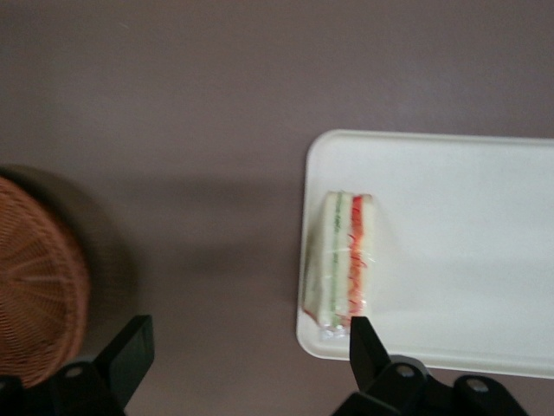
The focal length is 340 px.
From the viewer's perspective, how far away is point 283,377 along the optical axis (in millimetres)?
425

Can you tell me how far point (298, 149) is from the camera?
1.210 feet

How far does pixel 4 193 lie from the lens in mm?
345

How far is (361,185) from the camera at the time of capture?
14.48 inches

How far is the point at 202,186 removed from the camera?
0.386 meters

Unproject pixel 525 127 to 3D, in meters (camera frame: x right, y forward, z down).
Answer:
(0.254, 0.344, -0.087)

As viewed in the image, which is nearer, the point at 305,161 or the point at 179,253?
the point at 305,161

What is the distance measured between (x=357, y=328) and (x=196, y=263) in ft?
0.985

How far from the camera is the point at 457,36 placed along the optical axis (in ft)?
1.097

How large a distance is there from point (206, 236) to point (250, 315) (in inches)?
4.42

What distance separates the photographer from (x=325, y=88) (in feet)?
1.162

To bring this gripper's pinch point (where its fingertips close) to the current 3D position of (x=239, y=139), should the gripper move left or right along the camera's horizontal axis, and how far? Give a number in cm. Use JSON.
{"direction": "left", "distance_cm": 3.2}

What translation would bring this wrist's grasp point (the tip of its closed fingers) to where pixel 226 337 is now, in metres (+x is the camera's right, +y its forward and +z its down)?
(-0.054, 0.257, 0.104)

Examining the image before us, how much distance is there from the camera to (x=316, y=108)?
1.178 feet

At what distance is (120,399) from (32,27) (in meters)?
0.425

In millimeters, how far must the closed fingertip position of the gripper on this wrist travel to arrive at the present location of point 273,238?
229

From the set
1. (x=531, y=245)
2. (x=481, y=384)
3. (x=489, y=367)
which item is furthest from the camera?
(x=489, y=367)

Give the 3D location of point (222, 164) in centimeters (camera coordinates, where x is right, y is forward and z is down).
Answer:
(-6.4, 37.9, -5.4)

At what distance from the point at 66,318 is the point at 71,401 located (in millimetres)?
392

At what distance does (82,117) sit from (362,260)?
1.149ft

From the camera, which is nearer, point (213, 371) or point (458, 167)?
point (458, 167)

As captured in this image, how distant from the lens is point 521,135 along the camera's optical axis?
0.346 m

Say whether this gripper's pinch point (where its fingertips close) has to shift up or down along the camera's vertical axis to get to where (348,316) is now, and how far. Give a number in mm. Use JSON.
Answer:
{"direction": "down", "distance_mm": 55}

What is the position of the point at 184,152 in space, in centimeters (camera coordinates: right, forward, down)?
(-10.7, 37.9, -6.8)

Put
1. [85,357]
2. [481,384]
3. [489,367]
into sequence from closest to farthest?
[481,384] → [489,367] → [85,357]

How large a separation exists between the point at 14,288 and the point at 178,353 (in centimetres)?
21.7
